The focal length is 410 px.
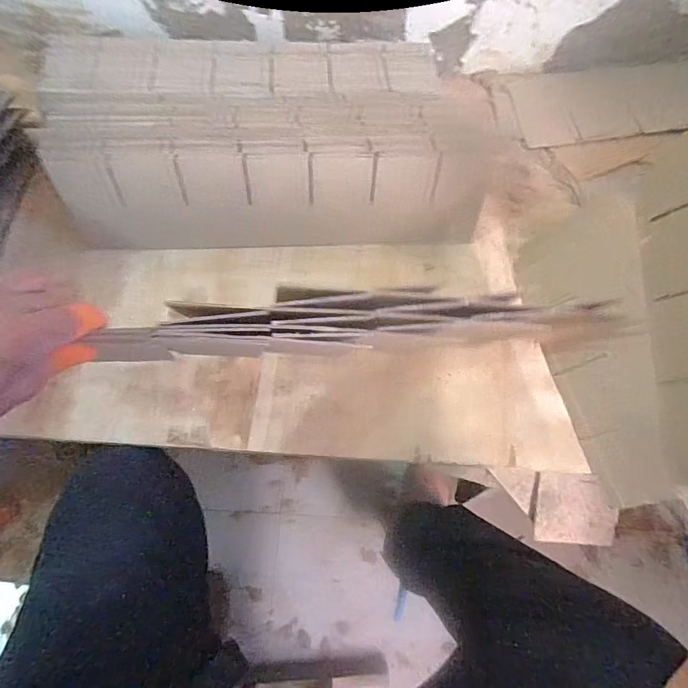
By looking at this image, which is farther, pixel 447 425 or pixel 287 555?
pixel 287 555

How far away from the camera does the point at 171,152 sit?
512mm

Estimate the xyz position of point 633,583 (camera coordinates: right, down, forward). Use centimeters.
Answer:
(48.4, 40.0, 69.2)

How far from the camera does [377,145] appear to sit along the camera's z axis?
20.74 inches

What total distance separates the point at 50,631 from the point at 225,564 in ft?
1.205

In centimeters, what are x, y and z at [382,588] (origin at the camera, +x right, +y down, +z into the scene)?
(6.8, 42.8, 72.6)

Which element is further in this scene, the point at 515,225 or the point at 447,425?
the point at 515,225

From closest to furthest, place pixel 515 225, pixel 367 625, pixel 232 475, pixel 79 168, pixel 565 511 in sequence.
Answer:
pixel 79 168 < pixel 565 511 < pixel 515 225 < pixel 367 625 < pixel 232 475

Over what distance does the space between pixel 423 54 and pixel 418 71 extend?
0.151 feet

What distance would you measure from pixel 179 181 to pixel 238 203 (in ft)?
0.248

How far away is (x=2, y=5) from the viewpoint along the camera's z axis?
730mm

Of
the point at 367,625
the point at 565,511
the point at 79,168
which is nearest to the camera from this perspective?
the point at 79,168

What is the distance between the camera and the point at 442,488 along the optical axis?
26.30 inches

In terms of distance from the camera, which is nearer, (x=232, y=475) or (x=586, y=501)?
(x=586, y=501)

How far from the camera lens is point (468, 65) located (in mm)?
769

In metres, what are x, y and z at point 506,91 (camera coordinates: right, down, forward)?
(0.301, -0.469, 0.771)

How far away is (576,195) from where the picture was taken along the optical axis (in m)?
0.651

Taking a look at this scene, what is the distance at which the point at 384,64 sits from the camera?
59.9 centimetres

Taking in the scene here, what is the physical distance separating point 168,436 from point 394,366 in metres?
0.289

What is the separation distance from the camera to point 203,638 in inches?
19.08

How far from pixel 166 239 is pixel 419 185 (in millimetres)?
351

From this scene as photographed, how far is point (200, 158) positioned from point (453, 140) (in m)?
0.319

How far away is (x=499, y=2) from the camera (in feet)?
2.251
